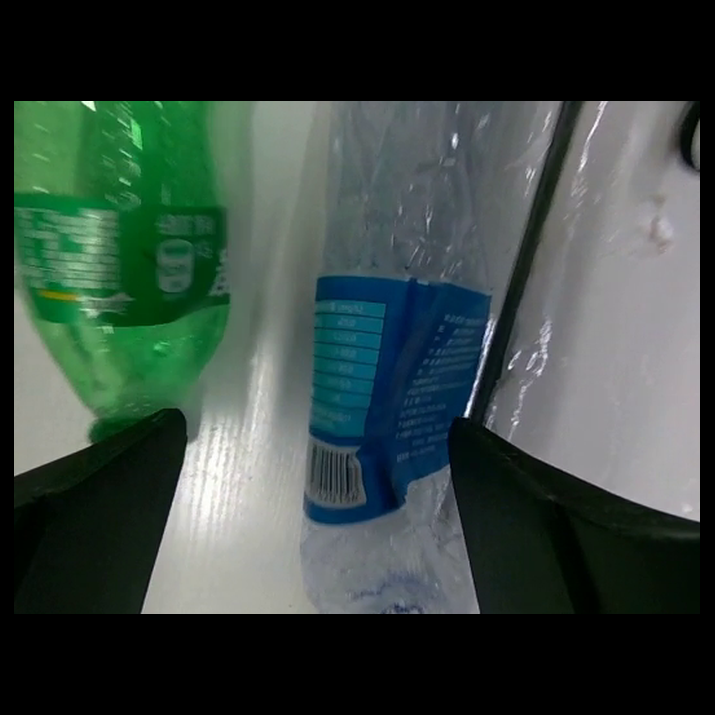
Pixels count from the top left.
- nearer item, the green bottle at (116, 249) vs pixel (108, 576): pixel (108, 576)
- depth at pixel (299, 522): 20.2 cm
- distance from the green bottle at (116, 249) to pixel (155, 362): 3.6 cm
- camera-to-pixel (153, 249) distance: 12.7 cm
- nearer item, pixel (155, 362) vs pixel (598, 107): pixel (155, 362)
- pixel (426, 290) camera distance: 12.9 cm
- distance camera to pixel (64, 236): 12.0 cm
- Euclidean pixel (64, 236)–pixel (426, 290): 8.9 cm
